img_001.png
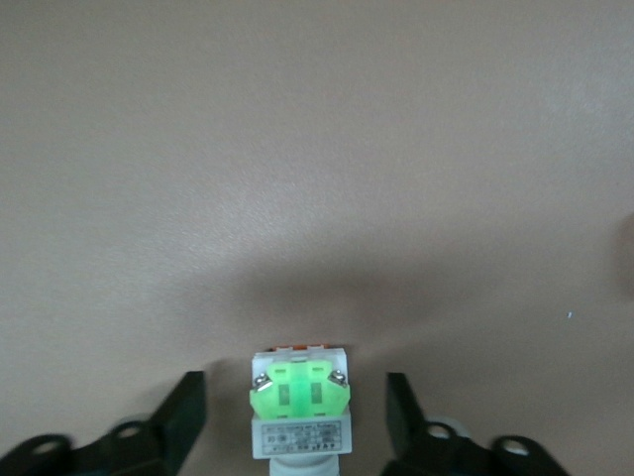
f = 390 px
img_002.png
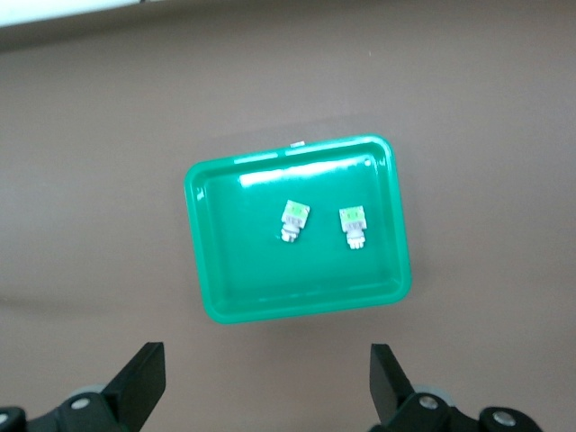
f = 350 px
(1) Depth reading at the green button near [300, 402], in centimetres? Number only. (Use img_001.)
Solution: 14.4
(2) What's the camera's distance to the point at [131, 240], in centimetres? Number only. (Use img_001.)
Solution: 16.8
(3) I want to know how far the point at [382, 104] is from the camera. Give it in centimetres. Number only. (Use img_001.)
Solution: 17.1
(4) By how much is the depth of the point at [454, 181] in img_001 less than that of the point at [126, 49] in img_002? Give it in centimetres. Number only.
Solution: 40.6
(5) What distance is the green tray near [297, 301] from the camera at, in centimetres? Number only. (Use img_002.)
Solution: 57.5
